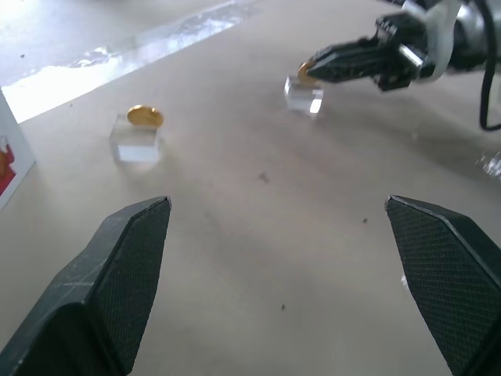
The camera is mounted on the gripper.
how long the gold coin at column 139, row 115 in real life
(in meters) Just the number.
0.025
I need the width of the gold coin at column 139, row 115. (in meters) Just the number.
0.014
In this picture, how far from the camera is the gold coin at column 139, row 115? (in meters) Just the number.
0.221
